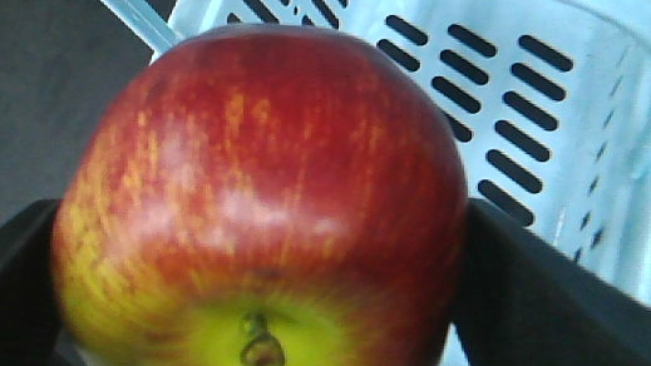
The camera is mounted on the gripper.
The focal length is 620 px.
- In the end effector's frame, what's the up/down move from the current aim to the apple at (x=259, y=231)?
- up: 21 mm
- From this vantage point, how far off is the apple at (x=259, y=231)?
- 89 mm
